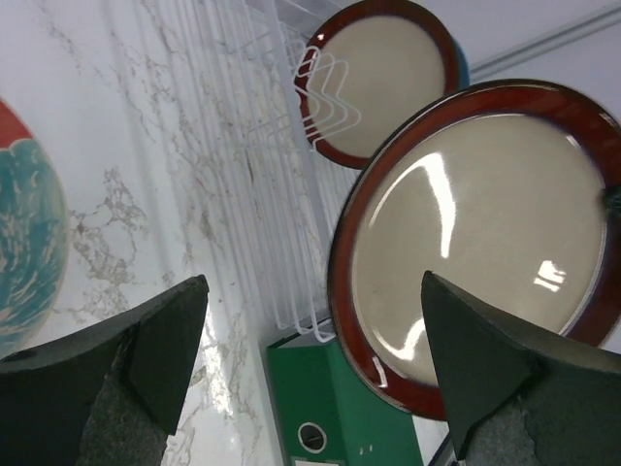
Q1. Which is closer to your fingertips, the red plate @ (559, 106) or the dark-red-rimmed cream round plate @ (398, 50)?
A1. The red plate.

